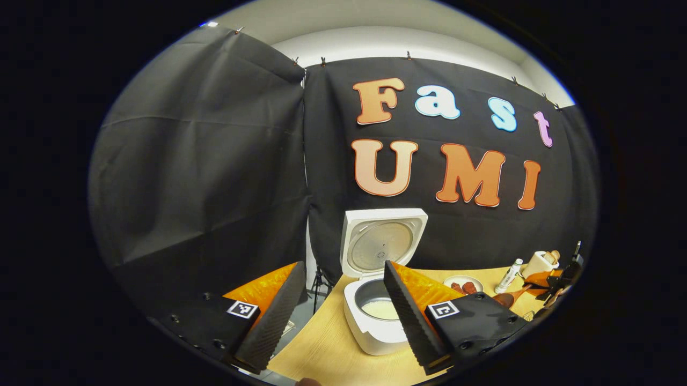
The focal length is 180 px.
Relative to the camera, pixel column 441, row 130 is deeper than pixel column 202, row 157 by 297 mm.
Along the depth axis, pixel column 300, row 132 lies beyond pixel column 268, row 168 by 255 mm.
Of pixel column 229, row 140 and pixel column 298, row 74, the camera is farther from pixel column 298, row 74.
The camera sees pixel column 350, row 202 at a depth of 961 mm.
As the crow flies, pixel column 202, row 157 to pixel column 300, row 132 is 675 mm.
